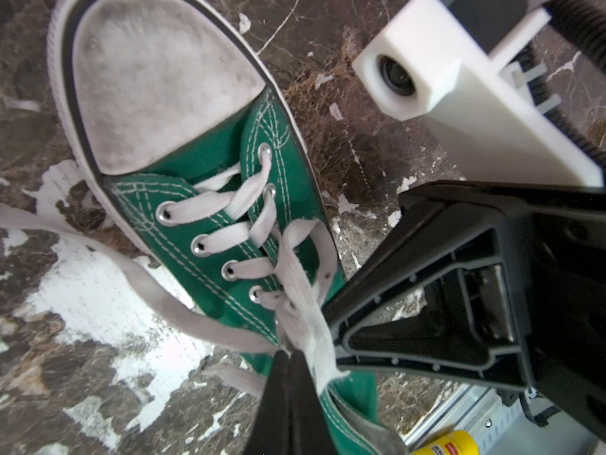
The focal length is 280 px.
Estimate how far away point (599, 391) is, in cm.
8.0
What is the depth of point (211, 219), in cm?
11.0
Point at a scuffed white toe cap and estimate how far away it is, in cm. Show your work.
Position in the image: (165, 76)
Endpoints: (80, 112), (214, 25)
Apparent span = √((214 − 80)² + (112 − 25)²) = 160 px
Real span ≈ 5.5 cm
Distance from the camera = focal length × real span / apparent span = 280 × 5.5 / 160 = 9.6 cm
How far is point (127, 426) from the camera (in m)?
0.153
